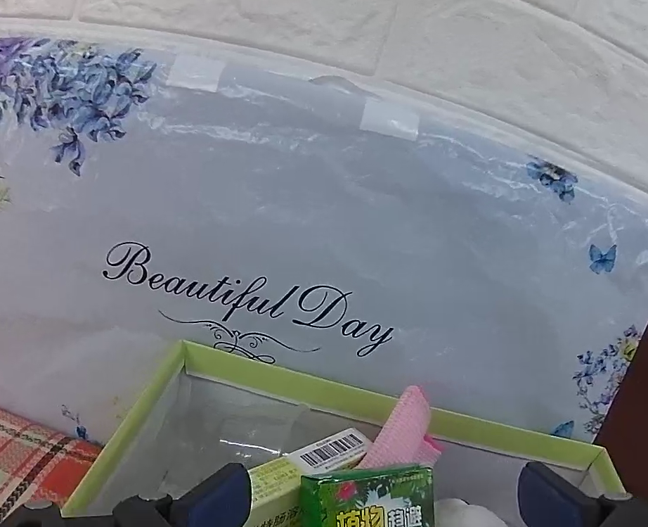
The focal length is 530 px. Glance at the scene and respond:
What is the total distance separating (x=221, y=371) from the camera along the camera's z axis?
11.76 inches

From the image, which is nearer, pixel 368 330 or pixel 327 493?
pixel 327 493

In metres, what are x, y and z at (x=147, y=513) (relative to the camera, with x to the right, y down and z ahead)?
(-0.035, 0.046, 0.088)

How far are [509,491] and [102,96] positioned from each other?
34.7cm

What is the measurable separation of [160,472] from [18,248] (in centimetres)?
16.5

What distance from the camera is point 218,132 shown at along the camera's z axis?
0.269 metres

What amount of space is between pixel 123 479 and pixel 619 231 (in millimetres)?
289

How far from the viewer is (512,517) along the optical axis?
1.011ft

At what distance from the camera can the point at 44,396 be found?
1.071 feet

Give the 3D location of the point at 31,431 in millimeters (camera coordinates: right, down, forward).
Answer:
(-210, 108, 313)

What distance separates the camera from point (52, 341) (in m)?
0.312

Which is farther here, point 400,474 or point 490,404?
point 490,404

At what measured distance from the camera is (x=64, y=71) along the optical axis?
26.6 cm

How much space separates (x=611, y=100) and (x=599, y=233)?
8.3cm

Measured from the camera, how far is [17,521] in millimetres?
79

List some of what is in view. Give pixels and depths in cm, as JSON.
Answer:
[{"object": "pale medicine box", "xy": [279, 500], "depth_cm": 20.5}, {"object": "floral plastic bag", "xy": [286, 233], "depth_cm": 27.9}, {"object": "green-rimmed box", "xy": [251, 370], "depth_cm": 29.7}, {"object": "pink cloth", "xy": [402, 433], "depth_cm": 24.3}]

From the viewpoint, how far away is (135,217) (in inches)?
11.14

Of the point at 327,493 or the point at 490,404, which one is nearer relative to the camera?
the point at 327,493
